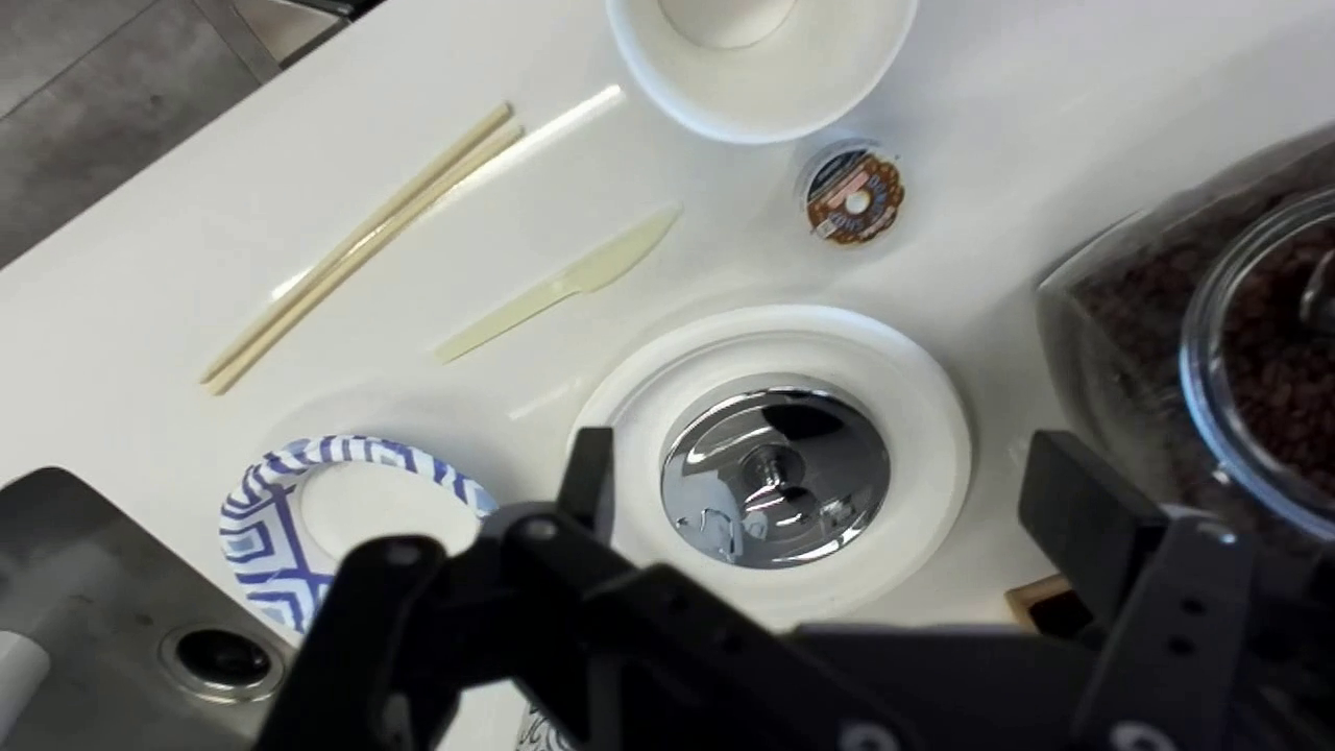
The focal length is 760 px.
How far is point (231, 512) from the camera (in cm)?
39.3
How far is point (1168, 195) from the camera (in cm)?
36.1
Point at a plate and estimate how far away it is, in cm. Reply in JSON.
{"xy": [289, 533], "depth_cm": 43.2}
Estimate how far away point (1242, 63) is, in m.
0.331
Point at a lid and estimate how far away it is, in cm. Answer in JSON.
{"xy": [776, 465], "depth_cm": 43.6}
